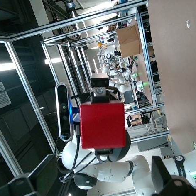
### Gripper-to-red block at (102,125) alignment offset, please.
Left 8 mm, then up 15 mm.

### Give the along-axis distance from the fingertip plane to the red block at (102,125).
About 74 mm.

